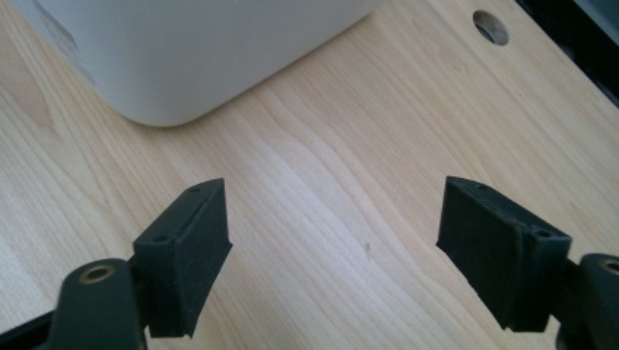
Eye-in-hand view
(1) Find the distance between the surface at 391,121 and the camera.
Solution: approximately 24.3 centimeters
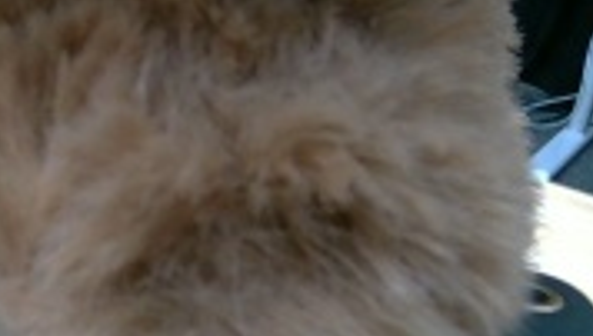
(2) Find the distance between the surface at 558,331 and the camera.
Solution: approximately 7.7 centimeters
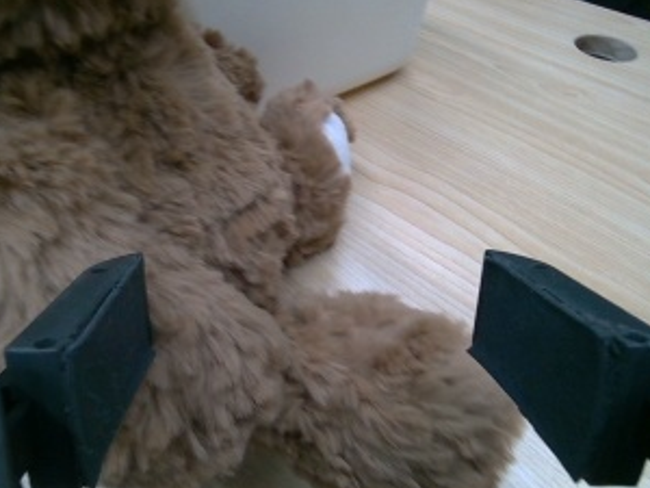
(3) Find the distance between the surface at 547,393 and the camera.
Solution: approximately 8.0 centimeters
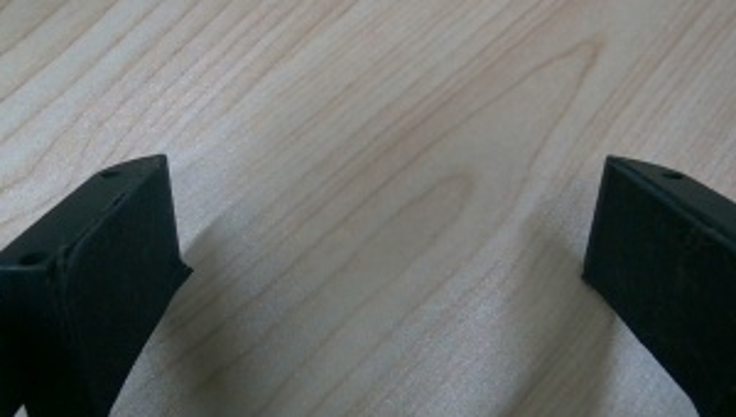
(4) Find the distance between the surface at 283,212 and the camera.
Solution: approximately 11.4 centimeters
